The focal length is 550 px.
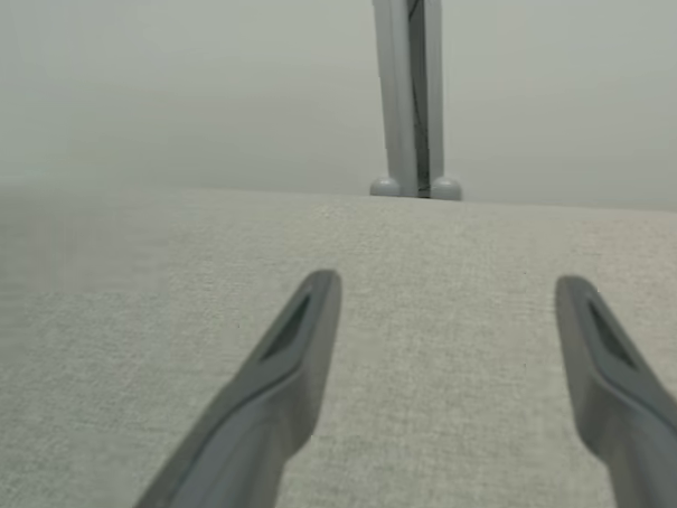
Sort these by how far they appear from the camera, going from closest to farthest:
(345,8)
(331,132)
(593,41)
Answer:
1. (593,41)
2. (345,8)
3. (331,132)

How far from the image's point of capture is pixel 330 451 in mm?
199

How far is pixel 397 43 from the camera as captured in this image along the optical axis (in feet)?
1.996

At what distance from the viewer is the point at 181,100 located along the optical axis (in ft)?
2.379

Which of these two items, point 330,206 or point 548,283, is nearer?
point 548,283

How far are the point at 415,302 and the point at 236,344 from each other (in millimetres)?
84

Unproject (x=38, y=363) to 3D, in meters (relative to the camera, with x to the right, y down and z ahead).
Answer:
(-0.130, 0.048, 0.268)

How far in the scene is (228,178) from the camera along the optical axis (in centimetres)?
76.1

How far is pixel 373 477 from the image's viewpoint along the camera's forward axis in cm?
18.7

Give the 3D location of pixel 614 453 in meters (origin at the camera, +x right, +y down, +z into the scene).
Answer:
(0.039, 0.029, 0.072)

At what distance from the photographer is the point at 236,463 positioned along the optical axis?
73 millimetres

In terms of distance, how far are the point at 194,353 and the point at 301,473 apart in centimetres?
8.7

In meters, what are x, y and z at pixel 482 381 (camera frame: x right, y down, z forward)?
(0.058, 0.051, 0.215)

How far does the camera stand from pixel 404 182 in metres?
0.690

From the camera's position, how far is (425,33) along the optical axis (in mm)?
595

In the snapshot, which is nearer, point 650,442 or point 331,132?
point 650,442

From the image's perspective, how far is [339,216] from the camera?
370mm

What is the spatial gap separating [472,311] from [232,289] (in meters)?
0.126

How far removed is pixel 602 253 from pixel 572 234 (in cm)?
2.7

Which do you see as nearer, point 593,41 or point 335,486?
point 335,486

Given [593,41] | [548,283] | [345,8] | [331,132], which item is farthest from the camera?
[331,132]

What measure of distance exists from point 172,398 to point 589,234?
23.7cm

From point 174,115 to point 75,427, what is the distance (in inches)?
22.58
